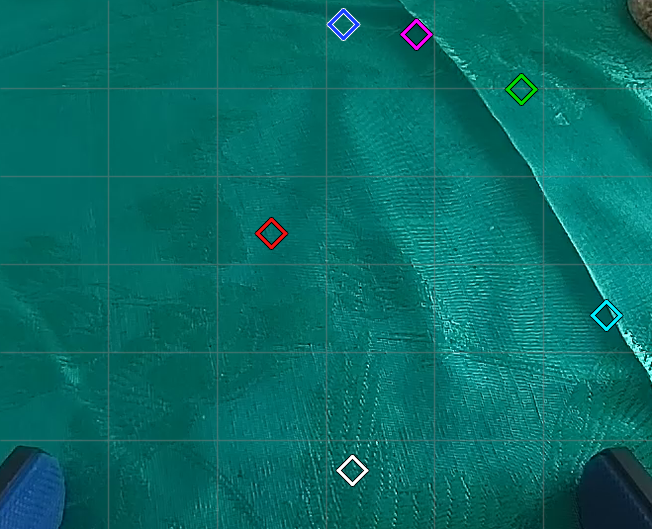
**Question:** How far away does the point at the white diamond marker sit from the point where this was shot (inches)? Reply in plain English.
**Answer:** I'd say 4.3 inches.

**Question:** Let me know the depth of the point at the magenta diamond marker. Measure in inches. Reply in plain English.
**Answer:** I'd say 7.7 inches.

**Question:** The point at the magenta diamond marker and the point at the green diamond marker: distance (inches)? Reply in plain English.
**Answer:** roughly 1.7 inches

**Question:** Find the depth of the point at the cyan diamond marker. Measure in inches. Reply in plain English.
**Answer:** 5.1 inches from the camera.

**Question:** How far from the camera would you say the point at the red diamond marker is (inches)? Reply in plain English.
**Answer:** Roughly 5.7 inches from the viewpoint.

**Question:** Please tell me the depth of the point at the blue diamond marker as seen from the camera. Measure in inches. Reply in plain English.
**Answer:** It's 7.8 inches away.

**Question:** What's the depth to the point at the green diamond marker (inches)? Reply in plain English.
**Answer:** Around 7.1 inches.

